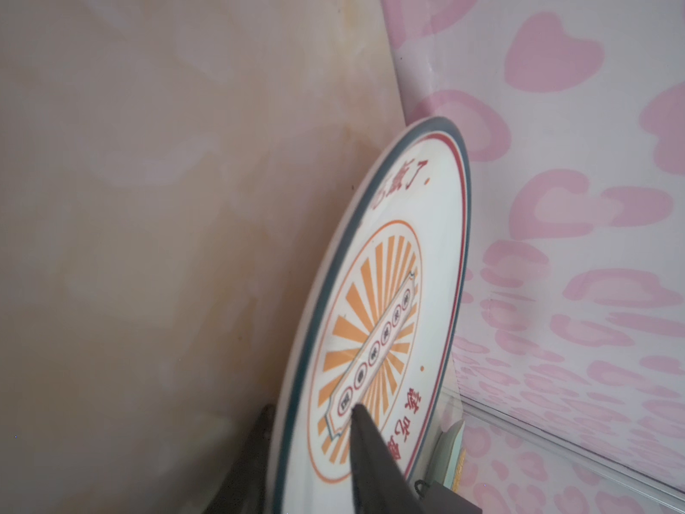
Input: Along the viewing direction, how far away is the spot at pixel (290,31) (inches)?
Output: 2.9 in
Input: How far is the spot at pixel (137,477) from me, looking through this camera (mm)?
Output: 58 mm
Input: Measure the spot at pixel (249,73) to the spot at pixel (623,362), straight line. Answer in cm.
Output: 44.9 cm
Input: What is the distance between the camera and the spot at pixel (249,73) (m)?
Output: 0.065 m
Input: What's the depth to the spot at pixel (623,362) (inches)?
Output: 13.5 in
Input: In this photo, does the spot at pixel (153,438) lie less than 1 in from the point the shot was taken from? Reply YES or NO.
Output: NO
